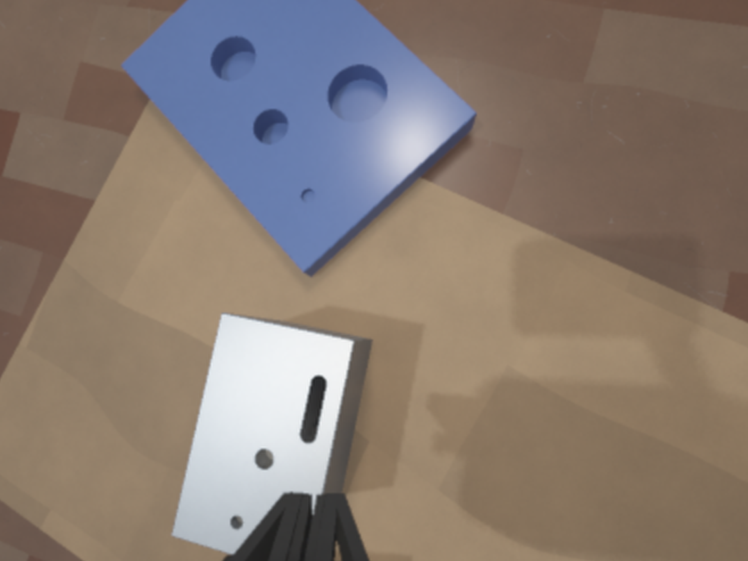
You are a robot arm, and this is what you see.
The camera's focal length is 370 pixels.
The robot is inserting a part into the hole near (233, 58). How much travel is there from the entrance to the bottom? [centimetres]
Roughly 1 centimetre

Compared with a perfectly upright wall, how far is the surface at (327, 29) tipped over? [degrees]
Roughly 90 deg

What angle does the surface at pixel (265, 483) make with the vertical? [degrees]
Roughly 90 deg

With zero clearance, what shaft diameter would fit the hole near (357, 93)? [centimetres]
Roughly 3 centimetres

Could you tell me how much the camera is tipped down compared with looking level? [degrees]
Roughly 80 deg

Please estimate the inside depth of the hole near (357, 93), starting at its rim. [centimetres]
Roughly 1 centimetre

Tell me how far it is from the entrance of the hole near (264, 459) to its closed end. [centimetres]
Roughly 1 centimetre

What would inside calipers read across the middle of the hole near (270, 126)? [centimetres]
Roughly 2 centimetres

